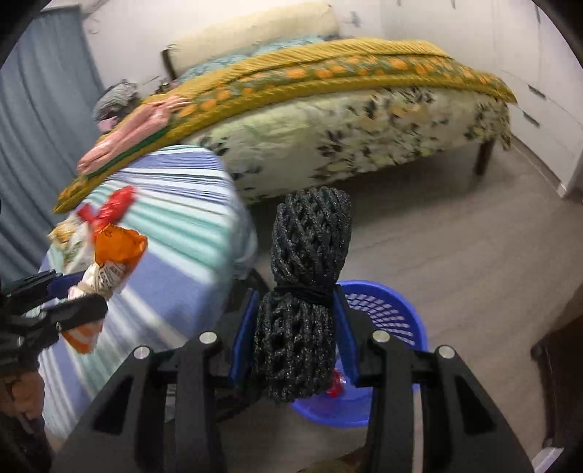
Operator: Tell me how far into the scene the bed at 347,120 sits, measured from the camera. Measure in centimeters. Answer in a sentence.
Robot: In this image, the depth of the bed at 347,120 is roughly 50.8 centimeters.
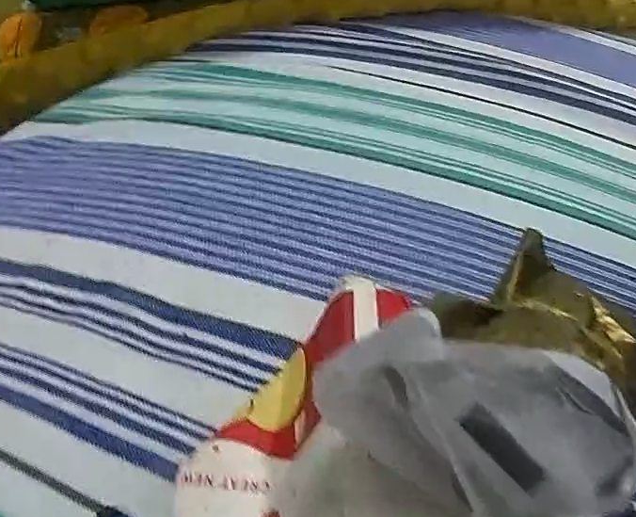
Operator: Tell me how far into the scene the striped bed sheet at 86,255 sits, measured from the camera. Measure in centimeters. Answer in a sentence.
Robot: In this image, the depth of the striped bed sheet at 86,255 is roughly 17.3 centimeters.
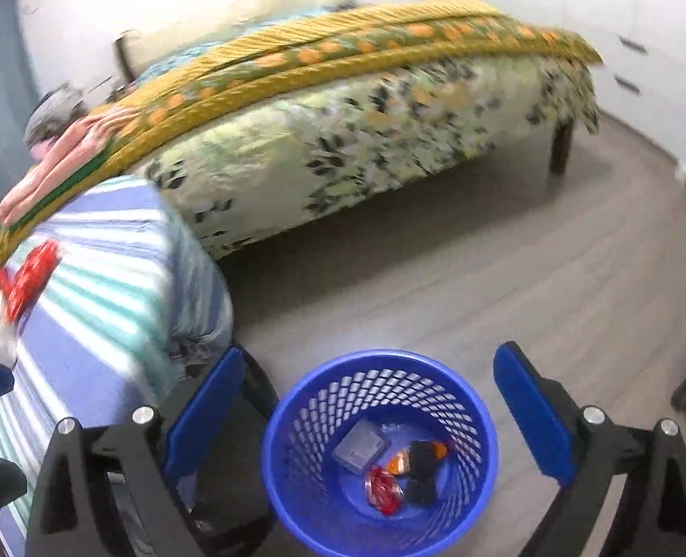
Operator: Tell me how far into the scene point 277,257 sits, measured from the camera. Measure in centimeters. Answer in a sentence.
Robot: In this image, the depth of point 277,257 is roughly 85.2 centimeters.
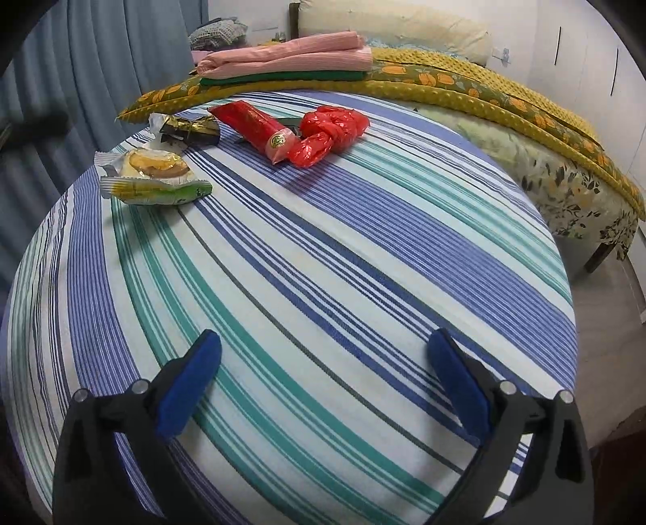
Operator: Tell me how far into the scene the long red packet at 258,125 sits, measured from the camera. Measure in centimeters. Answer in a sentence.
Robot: In this image, the depth of the long red packet at 258,125 is roughly 19.6 centimeters.
